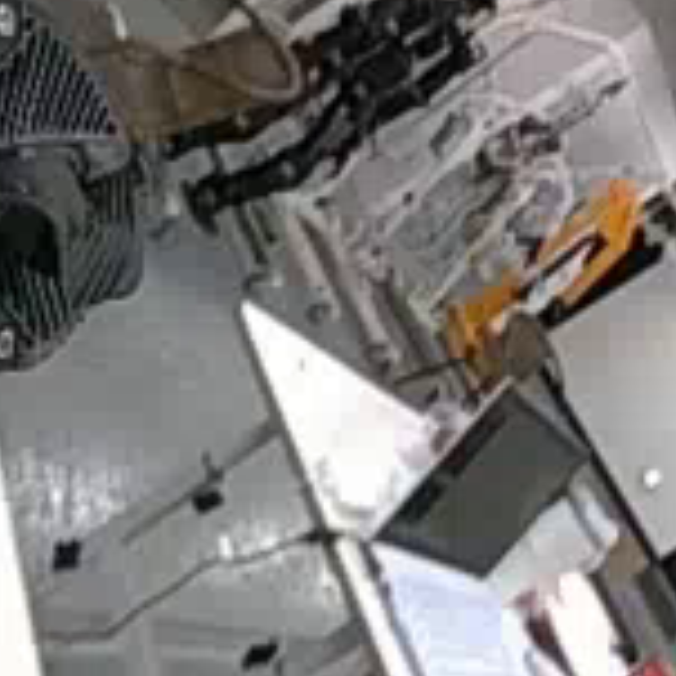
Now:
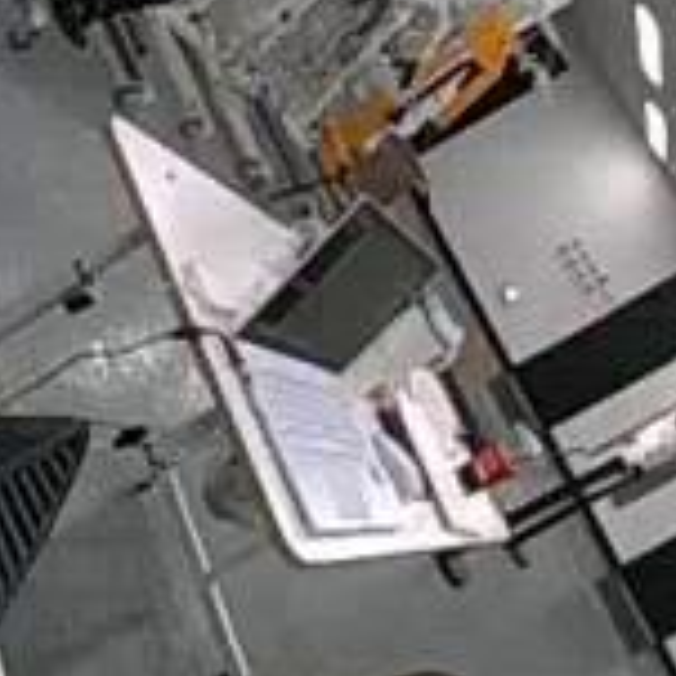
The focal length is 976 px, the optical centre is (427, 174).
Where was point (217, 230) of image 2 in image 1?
[349, 421]
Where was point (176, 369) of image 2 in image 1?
[308, 573]
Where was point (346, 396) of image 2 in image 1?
[494, 606]
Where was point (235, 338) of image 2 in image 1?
[372, 541]
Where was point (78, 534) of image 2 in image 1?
out of view
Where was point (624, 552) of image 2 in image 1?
out of view
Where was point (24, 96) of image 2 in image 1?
[157, 284]
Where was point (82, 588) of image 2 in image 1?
out of view
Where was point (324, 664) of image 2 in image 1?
out of view
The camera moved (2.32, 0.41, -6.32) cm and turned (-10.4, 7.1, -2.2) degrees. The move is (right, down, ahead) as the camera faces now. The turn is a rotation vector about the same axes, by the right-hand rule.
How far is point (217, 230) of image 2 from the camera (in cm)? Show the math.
In image 1: (349, 421)
Lens distortion: small
Without the rotation = (349, 421) rotated by (10.4, -7.1, 2.2) degrees = (223, 236)
Disparity in x = 223 - 217 = 6 px, too small to triangulate
Depth ~ 136.2 cm
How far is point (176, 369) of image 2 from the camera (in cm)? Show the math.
In image 1: (308, 573)
Lens distortion: small
Without the rotation = (308, 573) rotated by (10.4, -7.1, 2.2) degrees = (181, 378)
Disparity in y = 378 - 369 = 9 px, too small to triangulate
Depth ~ 289.4 cm
